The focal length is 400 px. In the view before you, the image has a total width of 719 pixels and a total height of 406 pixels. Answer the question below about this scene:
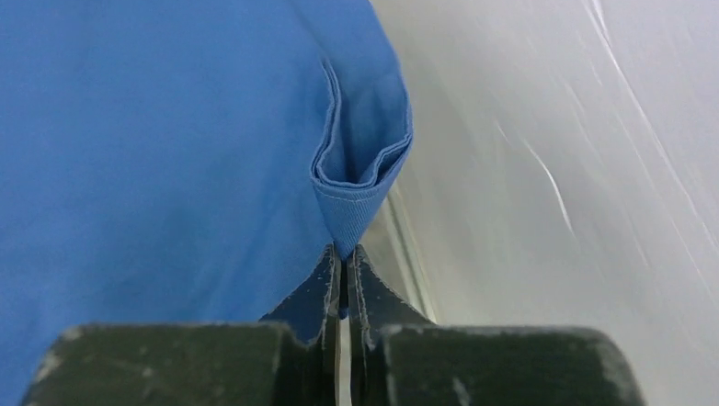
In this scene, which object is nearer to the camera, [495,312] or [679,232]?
[679,232]

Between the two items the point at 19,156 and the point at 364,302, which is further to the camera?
the point at 19,156

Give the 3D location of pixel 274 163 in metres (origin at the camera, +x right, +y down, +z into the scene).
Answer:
(-0.050, -0.023, 0.232)

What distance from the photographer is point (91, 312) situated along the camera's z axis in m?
0.22

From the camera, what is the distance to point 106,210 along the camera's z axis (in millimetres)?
227

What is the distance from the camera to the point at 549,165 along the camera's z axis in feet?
0.89

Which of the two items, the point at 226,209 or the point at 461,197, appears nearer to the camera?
the point at 226,209

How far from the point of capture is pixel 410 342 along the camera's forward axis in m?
0.04

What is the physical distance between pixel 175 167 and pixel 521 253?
0.824 ft

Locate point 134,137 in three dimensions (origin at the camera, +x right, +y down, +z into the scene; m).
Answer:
(-0.135, -0.039, 0.234)

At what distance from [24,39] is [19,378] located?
0.29 m

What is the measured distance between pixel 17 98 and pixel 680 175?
368 millimetres

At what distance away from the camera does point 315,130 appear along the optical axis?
23.0 cm

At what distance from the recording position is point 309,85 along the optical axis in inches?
9.06

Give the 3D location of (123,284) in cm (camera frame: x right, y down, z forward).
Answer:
(-13.6, 4.7, 22.4)

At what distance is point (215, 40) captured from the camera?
0.24 meters

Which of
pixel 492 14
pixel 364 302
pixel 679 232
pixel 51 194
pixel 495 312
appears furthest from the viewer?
pixel 495 312

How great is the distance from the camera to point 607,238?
24.0 cm

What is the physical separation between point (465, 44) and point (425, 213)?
0.16 metres

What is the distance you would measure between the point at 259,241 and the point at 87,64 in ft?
0.50

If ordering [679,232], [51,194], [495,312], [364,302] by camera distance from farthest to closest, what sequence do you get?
[495,312] > [51,194] > [679,232] > [364,302]

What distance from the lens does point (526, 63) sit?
0.28 meters

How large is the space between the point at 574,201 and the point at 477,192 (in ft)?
0.30
